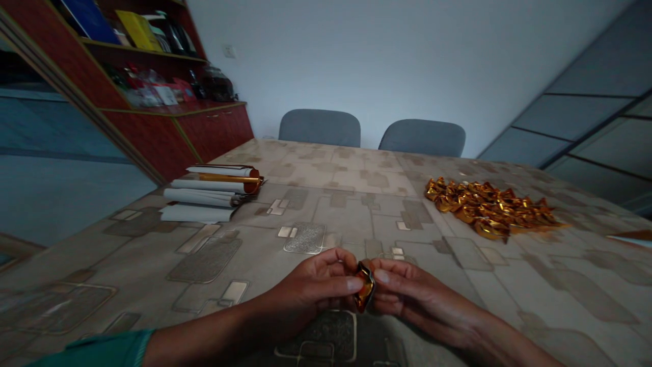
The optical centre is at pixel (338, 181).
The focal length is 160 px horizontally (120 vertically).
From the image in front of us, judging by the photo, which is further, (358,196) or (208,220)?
(358,196)

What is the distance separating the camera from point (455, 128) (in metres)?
0.758

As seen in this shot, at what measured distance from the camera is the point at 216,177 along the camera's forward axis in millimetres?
387

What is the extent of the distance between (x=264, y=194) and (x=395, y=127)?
706mm

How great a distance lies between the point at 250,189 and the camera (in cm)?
38.5

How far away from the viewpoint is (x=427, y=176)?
1.829 feet

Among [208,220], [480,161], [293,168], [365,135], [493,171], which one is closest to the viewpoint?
[208,220]

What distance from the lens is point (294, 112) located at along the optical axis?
0.728 meters

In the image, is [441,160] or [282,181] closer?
[282,181]

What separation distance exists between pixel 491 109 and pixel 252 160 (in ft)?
6.718

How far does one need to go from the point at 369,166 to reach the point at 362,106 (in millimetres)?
1294

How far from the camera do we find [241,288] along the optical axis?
8.60 inches

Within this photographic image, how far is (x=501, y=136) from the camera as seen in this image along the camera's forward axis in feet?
5.143

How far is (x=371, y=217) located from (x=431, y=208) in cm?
16.7

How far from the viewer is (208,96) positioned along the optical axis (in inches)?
53.87

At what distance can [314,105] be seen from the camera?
5.393 feet

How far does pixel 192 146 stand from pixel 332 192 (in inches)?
46.22

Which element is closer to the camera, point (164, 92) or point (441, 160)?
point (441, 160)

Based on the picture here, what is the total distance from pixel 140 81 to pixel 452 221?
5.920ft

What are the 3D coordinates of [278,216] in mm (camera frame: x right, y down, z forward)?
(-127, 98, 339)

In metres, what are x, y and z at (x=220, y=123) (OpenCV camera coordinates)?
(-0.920, -0.600, 1.244)

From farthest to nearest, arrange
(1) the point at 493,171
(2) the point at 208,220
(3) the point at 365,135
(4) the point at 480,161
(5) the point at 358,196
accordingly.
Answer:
(3) the point at 365,135, (4) the point at 480,161, (1) the point at 493,171, (5) the point at 358,196, (2) the point at 208,220

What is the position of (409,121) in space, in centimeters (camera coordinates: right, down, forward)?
(33.2, -37.1, 75.5)
